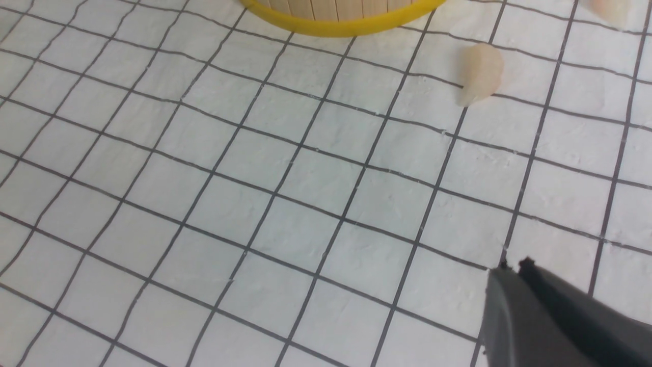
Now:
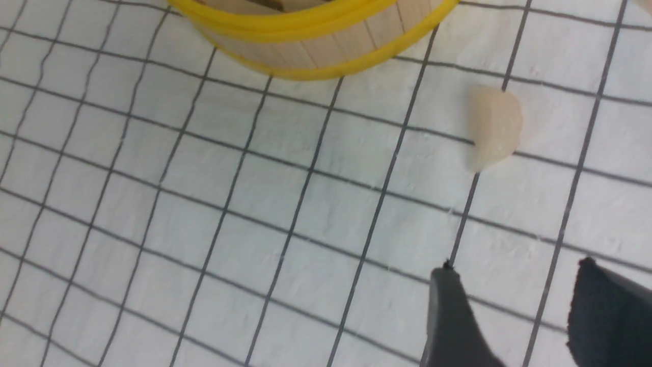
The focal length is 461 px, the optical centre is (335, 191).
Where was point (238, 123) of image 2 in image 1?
[261, 62]
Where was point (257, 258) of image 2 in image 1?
[267, 163]
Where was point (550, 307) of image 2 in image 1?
[526, 202]
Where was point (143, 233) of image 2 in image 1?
[157, 139]
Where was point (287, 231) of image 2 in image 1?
[298, 143]
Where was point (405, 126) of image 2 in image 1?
[407, 72]
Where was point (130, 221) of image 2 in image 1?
[144, 130]
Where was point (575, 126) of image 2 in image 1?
[541, 79]
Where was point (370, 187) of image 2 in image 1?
[374, 113]
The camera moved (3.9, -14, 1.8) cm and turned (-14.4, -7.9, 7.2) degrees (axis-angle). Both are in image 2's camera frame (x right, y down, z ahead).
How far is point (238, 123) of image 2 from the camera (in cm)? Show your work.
Match in image 1: (261, 62)
Lens distortion: small
Without the rotation = (261, 62) rotated by (14.4, 7.9, -7.2) degrees = (296, -64)
Parallax in y = -64 − 123 = -187 px
Pixels from centre = -64 − 191 = -255 px
Depth = (focal length × move down − pixels from centre × move ahead) / parallax = (461 × (-14) − (-255) × 1.8) / (-187) = (-6454 − (-459)) / (-187) = -5995 / (-187) = 32.1 cm
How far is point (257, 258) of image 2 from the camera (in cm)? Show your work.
Match in image 1: (267, 163)
Lens distortion: small
Without the rotation = (267, 163) rotated by (14.4, 7.9, -7.2) degrees = (319, 49)
Parallax in y = 49 − 258 = -209 px
Pixels from centre = 49 − 191 = -142 px
Depth = (focal length × move down − pixels from centre × move ahead) / parallax = (461 × (-14) − (-142) × 1.8) / (-209) = (-6454 − (-255.6)) / (-209) = -6198.4 / (-209) = 29.7 cm
